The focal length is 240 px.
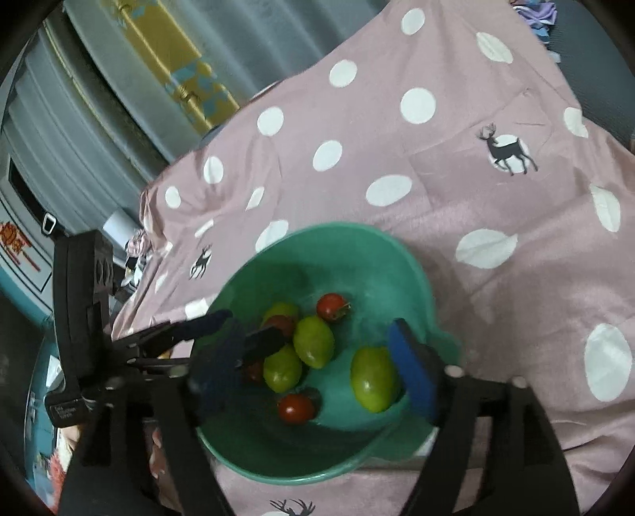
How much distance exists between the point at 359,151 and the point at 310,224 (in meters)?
0.17

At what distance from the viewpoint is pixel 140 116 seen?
2.374 ft

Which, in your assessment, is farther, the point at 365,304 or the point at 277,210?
the point at 277,210

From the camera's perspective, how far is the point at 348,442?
142mm

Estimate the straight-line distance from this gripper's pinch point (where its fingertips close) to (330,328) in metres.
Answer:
0.10

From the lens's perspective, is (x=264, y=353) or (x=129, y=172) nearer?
(x=264, y=353)

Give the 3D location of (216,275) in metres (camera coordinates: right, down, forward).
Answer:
(-0.188, 0.028, 0.417)

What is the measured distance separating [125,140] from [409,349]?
1.35 meters

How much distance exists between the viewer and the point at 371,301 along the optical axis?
21.4cm

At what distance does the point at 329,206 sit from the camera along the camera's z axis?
36.5cm

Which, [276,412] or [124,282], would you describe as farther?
[124,282]

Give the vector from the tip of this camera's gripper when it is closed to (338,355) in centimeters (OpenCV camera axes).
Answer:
(1.6, 4.7, 7.3)

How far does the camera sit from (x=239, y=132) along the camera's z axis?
51.7 centimetres

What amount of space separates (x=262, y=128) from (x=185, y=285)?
393 mm

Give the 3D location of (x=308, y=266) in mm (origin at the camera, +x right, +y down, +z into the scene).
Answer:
(-11, 6, 239)

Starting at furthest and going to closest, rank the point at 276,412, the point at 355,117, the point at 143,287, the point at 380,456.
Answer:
1. the point at 143,287
2. the point at 355,117
3. the point at 276,412
4. the point at 380,456

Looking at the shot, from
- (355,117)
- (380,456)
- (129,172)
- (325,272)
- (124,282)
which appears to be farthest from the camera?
(129,172)

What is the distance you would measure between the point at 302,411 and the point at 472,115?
44.3cm

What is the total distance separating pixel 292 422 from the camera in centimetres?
16.6

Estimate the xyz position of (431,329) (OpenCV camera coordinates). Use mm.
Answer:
(55, 34, 106)

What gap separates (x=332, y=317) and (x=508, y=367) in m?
0.16

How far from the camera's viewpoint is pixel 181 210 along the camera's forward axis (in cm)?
64.6

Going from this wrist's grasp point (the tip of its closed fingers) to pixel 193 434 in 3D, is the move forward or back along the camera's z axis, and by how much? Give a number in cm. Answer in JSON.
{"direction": "back", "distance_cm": 8.4}

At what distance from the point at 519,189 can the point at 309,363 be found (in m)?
0.31

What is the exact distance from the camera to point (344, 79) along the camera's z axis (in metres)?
0.40

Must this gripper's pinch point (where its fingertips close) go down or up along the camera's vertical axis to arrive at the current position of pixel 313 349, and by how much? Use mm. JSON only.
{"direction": "down", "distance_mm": 36}

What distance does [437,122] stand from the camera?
321 mm
